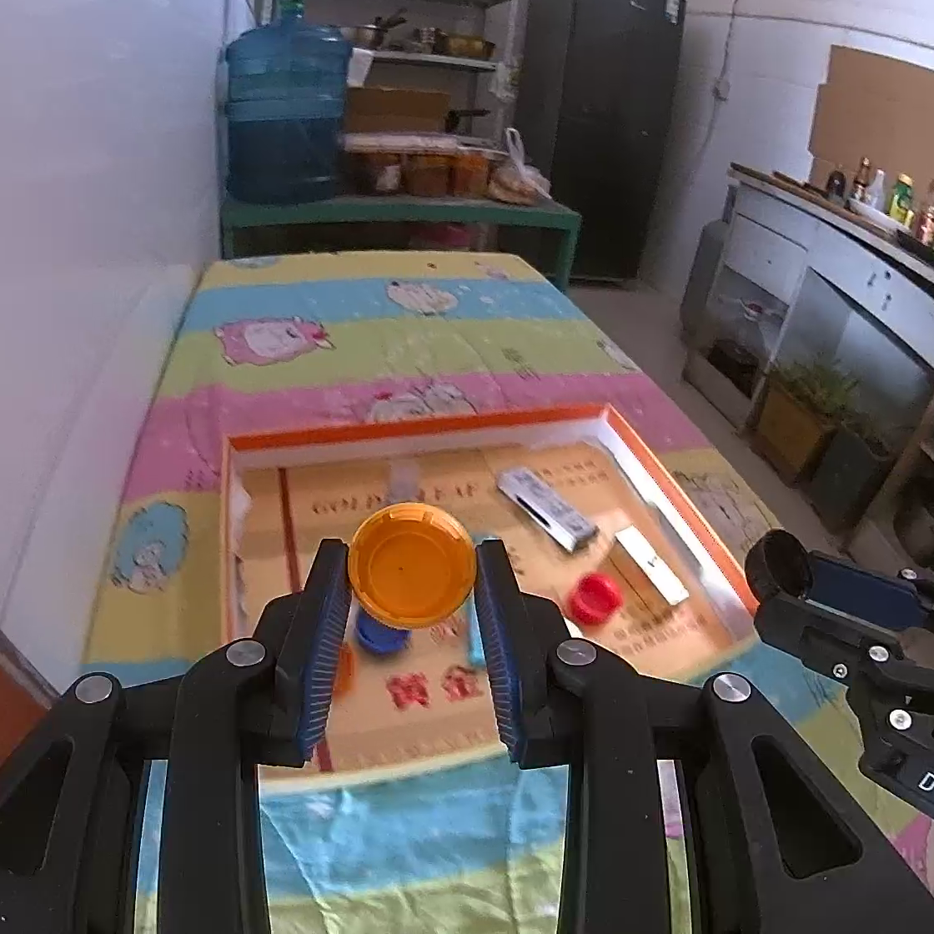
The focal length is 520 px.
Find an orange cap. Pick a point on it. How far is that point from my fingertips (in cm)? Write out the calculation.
Where the fingertips would meet: at (415, 555), depth ≈ 13.1 cm
Orange cap: at (414, 559), depth ≈ 12.2 cm
Ahead = object depth − fingertip depth = 12.2 − 13.1 = -0.9 cm
Right of the fingertips ≈ 0.0 cm
Down from the fingertips ≈ -0.1 cm
Distance = √(ahead² + right² + down²) = √((-0.9)² + 0.0² + (-0.1)²) = 0.9 cm
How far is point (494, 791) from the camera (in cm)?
19.4
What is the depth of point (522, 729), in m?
0.067
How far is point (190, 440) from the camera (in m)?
0.375
